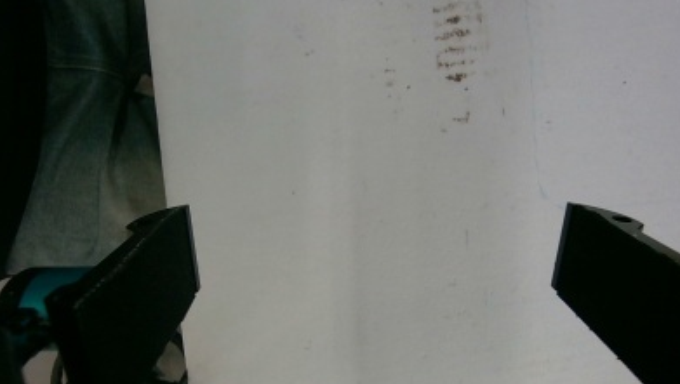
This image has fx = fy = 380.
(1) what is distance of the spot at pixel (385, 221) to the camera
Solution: Approx. 306 mm.
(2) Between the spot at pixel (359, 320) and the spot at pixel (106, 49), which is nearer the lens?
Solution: The spot at pixel (359, 320).
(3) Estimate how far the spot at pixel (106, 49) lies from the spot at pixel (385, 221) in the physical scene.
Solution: Approx. 335 mm.
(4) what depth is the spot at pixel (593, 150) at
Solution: Approx. 314 mm.
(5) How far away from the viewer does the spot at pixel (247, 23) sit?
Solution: Approx. 292 mm.
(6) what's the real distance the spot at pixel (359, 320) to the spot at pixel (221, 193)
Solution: Approx. 151 mm.
